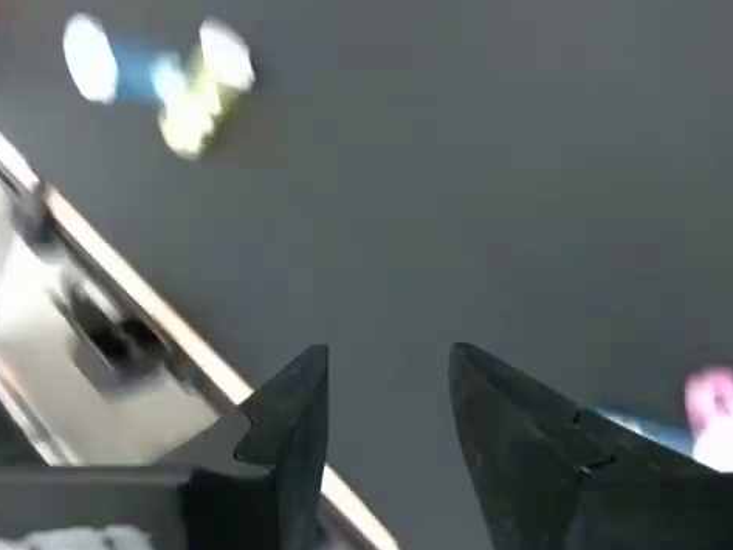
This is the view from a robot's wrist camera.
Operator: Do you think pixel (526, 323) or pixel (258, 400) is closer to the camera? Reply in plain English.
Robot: Pixel (258, 400) is closer.
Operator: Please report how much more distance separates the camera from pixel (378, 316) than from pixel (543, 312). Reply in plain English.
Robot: I'd say 38 millimeters.
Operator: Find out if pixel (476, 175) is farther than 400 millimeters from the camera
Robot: no
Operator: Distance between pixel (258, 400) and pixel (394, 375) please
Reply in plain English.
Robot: Straight line: 194 millimeters.
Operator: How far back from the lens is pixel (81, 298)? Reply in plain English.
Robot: Its depth is about 329 millimeters.
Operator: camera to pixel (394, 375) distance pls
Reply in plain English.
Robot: I'd estimate 264 millimeters.
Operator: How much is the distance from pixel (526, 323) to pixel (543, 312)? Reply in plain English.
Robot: Estimated: 9 millimeters.
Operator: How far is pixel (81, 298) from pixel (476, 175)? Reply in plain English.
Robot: The distance is about 270 millimeters.
